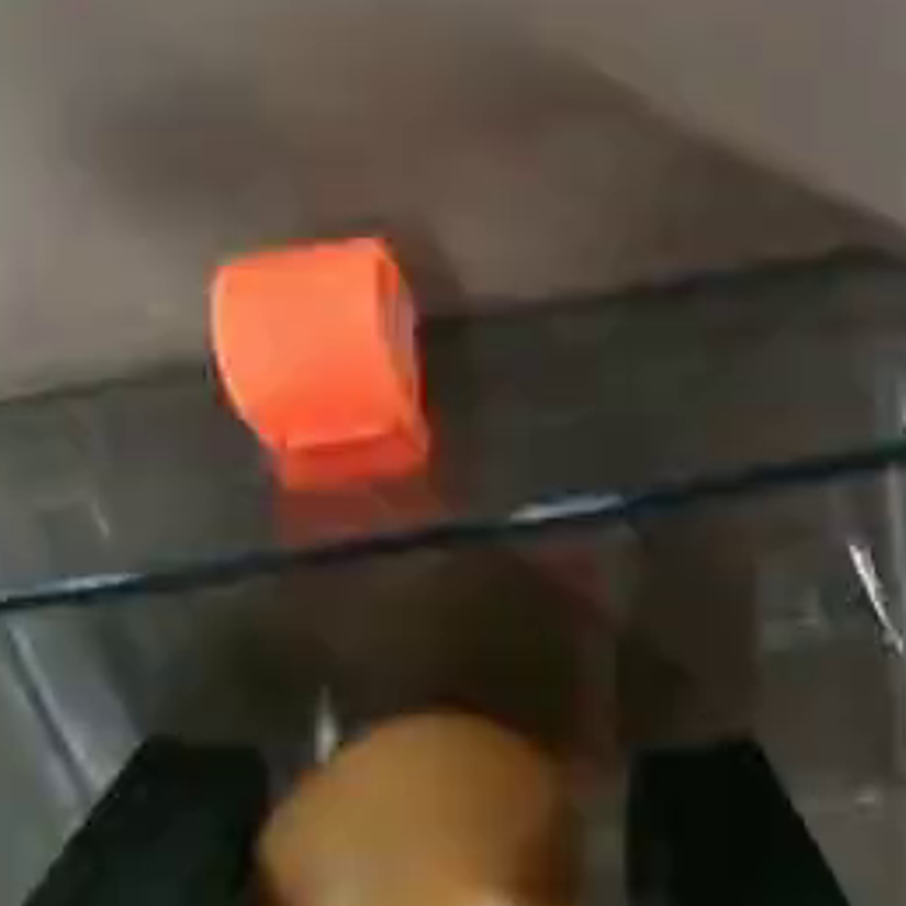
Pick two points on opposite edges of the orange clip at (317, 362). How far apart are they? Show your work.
Actual size ≈ 2.2 cm
Edges: (303, 243), (333, 489)
Size in pixels = sqrt((333 - 303)^2 + (489 - 243)^2) = 248 px
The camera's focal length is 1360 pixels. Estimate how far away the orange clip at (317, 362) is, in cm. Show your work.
Distance from the camera = focal length * actual size / size in pixels = 1360 * 2.2 / 248 = 12.1 cm
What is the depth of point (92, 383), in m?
0.148
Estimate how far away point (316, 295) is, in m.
0.113
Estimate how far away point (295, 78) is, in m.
0.130
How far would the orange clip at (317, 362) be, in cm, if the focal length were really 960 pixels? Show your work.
Distance from the camera = focal length * actual size / size in pixels = 960 * 2.2 / 248 = 8.5 cm
